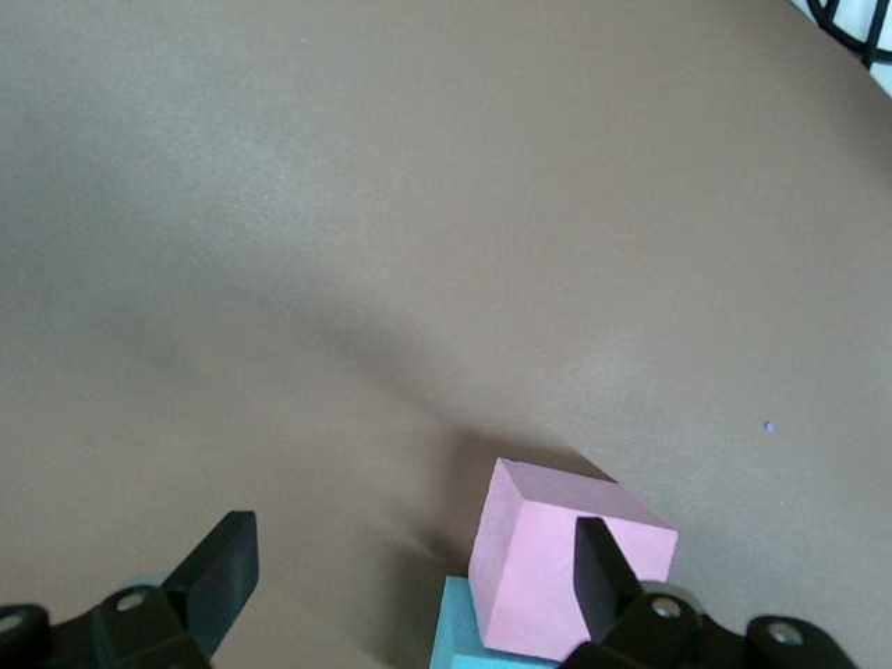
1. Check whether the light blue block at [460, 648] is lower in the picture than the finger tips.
yes
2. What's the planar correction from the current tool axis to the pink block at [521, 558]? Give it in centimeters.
3.7 cm to the right, 2.3 cm down
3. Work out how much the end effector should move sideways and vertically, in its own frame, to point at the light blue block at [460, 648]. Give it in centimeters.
1.4 cm to the right, 6.0 cm down
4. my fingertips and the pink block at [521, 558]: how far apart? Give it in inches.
~2.2 in
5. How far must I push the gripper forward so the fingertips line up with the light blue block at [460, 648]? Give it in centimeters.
~3.7 cm
